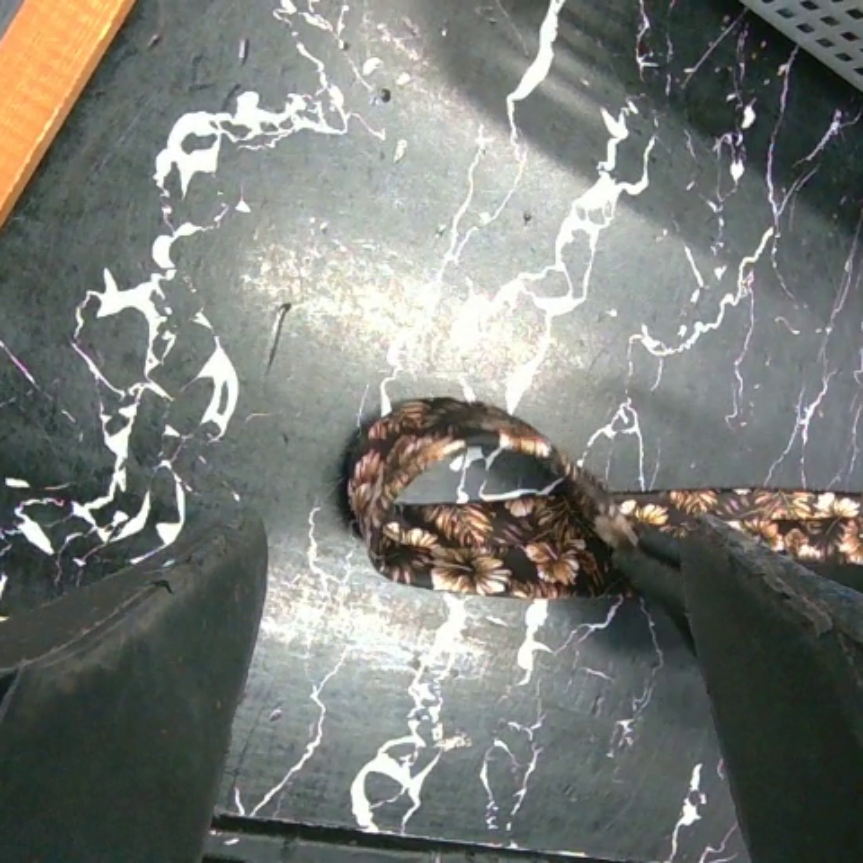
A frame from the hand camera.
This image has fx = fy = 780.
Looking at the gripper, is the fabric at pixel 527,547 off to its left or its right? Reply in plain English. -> Right, I think.
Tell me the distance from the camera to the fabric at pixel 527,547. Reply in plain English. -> 27.9 centimetres, roughly.
